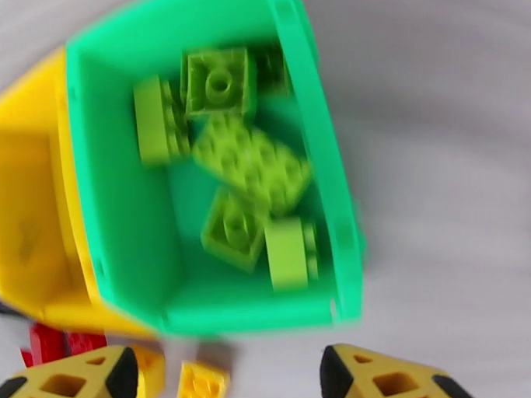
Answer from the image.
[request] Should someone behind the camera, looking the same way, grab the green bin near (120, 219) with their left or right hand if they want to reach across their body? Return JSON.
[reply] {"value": "right"}
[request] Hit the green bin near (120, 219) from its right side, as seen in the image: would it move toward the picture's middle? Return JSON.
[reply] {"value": "no"}
